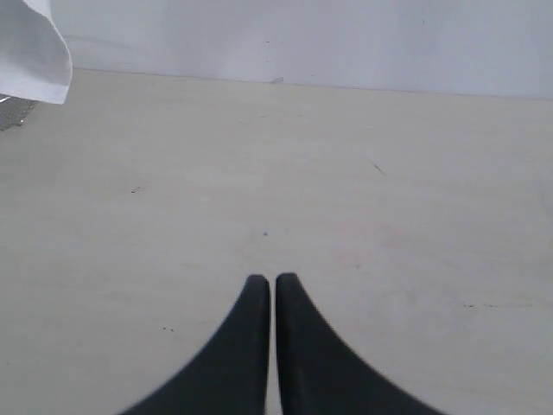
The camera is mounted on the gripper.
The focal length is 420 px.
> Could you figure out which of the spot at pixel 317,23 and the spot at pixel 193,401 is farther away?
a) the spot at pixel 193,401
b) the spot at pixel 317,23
b)
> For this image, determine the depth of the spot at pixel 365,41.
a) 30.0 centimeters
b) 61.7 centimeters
b)
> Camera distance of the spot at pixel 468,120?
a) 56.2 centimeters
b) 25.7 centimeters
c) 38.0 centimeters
a)
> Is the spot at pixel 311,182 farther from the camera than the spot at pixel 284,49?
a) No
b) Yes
a)
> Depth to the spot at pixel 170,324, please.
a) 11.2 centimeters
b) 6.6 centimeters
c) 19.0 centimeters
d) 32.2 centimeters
d)
